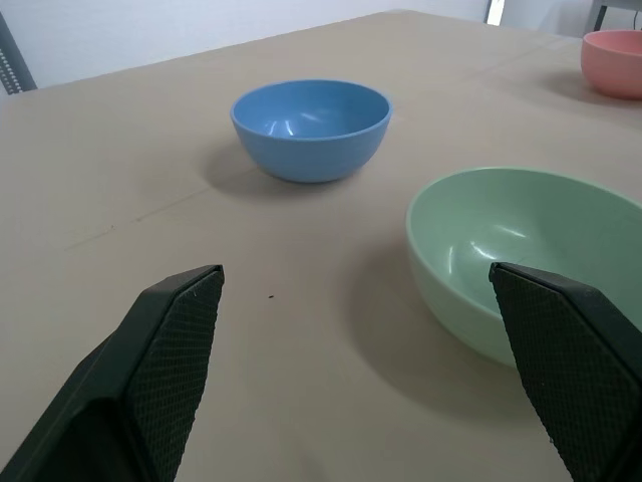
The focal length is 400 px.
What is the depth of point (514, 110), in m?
0.438
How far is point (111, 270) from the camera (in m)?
0.253
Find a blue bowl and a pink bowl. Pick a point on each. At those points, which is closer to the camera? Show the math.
Blue bowl: pixel (308, 131), depth ≈ 38.2 cm
Pink bowl: pixel (612, 52), depth ≈ 44.0 cm
Compare the depths: 38.2 < 44.0
Closer: blue bowl
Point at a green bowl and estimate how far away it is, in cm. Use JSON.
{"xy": [547, 221], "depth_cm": 24.6}
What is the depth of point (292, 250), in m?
0.263
